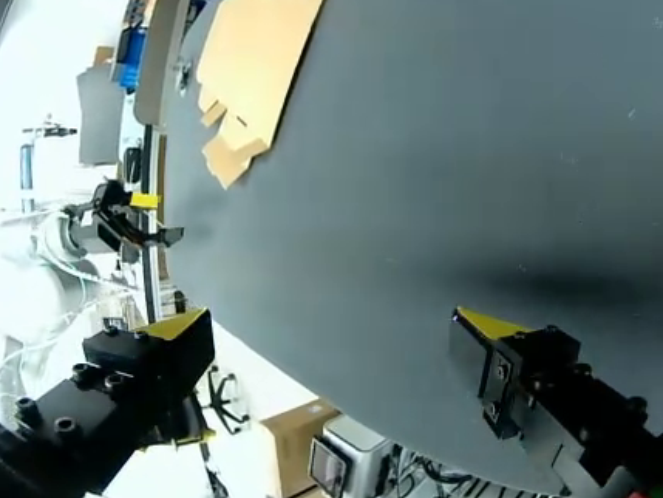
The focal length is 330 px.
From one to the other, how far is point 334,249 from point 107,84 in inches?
131.83

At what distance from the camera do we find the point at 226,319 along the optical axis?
49.7 cm

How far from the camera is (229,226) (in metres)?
0.462

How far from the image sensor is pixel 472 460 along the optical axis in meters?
0.194

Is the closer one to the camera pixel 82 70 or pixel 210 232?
pixel 210 232

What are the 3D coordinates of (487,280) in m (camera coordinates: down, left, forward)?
(0.022, -0.096, 0.186)

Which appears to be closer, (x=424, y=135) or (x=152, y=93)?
(x=424, y=135)

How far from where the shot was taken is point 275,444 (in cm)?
113.7

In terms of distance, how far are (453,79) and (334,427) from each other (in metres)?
1.165

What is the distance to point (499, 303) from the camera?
18.0 centimetres

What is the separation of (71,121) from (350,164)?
11.562 ft

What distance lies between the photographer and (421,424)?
229mm

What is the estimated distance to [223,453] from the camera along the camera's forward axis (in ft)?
10.234

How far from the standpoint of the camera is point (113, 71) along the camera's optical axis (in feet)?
5.528

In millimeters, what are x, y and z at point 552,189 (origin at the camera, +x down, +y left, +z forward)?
(-29, -124, 150)

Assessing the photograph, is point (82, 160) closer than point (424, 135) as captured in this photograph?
No

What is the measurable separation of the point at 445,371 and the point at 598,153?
173 mm

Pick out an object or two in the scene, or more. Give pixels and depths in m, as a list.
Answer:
- flat box [257,64]: 0.384 m
- worktop [532,64]: 0.144 m
